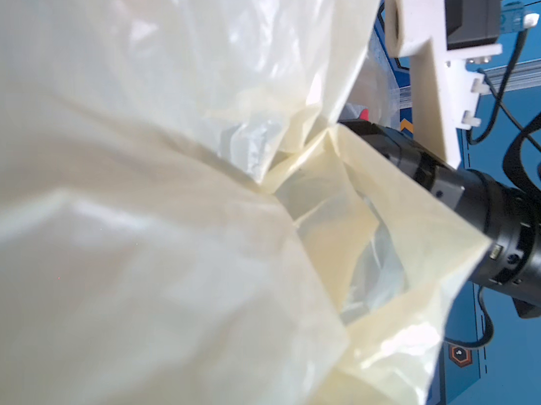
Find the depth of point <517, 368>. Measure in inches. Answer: 27.6 in.
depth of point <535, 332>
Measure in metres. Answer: 0.698 m.
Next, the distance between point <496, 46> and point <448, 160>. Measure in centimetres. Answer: 5.0 cm.
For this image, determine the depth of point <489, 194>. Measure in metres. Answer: 0.184 m.
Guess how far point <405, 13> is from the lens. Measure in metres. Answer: 0.141 m.
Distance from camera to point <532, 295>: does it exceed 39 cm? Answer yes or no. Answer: No.
